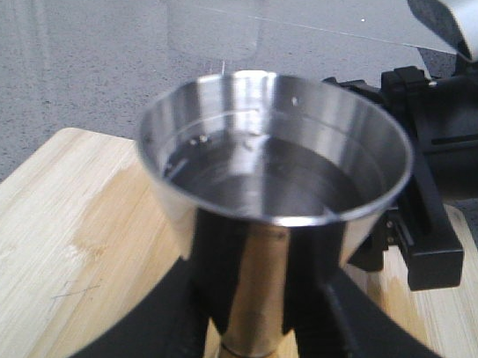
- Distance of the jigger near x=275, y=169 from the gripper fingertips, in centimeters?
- 3.3 centimeters
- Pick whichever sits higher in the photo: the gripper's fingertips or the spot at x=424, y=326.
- the gripper's fingertips
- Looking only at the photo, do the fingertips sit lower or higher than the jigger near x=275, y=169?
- lower
